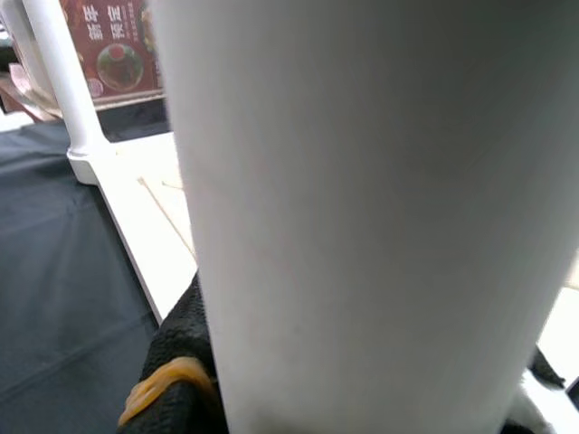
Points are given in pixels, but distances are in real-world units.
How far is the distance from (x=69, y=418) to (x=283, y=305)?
251mm

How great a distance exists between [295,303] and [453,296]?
0.075 ft

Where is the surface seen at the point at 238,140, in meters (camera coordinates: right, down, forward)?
(-0.007, -0.009, 0.050)

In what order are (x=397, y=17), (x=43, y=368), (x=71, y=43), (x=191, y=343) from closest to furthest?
(x=397, y=17) < (x=191, y=343) < (x=43, y=368) < (x=71, y=43)

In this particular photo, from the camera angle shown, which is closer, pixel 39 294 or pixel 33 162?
pixel 39 294

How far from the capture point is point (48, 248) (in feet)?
1.25

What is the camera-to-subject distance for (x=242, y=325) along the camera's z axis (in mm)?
61

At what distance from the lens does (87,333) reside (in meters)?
0.29

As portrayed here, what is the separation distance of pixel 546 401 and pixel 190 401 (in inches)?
2.48

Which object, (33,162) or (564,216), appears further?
(33,162)

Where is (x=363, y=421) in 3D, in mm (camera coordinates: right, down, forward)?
(13, 37, 64)

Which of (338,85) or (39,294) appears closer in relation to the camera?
(338,85)

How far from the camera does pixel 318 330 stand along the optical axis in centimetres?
5.6

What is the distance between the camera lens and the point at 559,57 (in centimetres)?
4.2

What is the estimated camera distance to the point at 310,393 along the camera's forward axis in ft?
0.20

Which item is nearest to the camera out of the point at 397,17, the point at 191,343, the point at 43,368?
the point at 397,17

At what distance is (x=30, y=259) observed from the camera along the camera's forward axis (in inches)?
14.24

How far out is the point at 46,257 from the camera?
14.40 inches

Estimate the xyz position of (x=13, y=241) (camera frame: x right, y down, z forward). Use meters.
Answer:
(-0.296, 0.034, 0.386)

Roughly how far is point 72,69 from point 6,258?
0.22 metres

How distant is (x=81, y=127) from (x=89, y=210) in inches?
3.99

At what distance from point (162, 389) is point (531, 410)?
0.07 meters

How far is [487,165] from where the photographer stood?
45 mm
